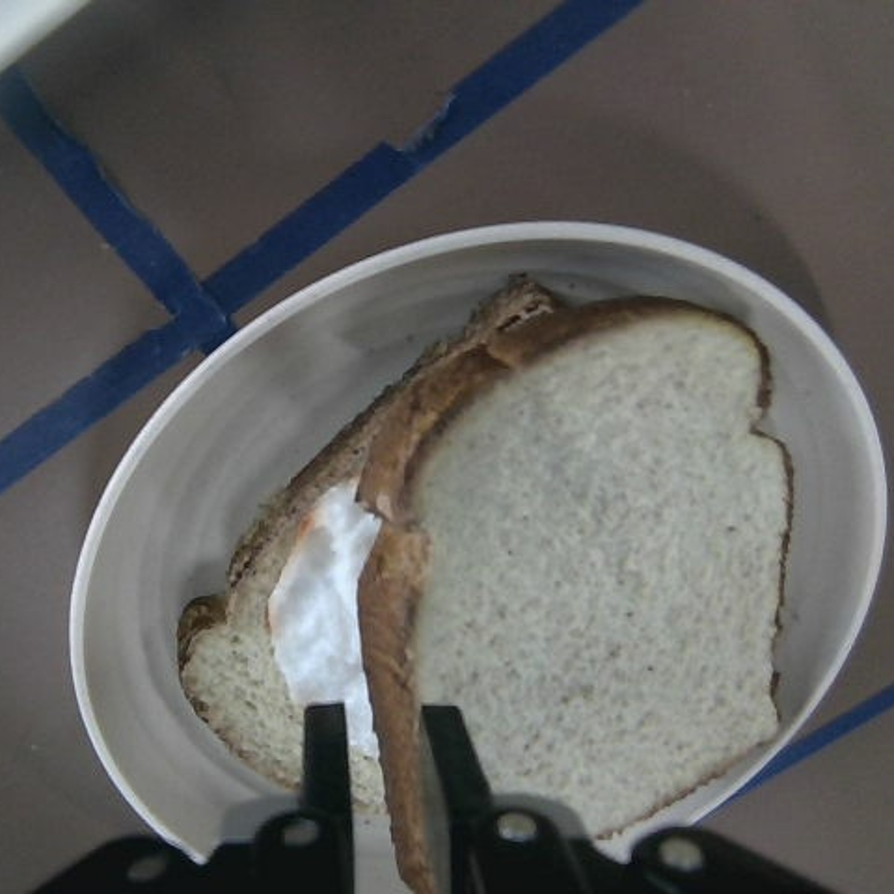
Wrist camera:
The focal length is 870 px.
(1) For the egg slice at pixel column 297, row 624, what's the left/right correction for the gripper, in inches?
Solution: Left 0.7 in.
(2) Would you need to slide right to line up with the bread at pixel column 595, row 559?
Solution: Yep.
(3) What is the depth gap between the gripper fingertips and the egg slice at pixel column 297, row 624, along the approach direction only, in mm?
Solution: 44 mm.
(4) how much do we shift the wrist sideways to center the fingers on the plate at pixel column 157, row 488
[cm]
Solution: Left 4.7 cm.
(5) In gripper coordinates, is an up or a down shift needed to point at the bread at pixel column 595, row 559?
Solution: Up.
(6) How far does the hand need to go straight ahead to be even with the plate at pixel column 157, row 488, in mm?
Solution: 33 mm.
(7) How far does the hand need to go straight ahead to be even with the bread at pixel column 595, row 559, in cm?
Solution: 2.8 cm.
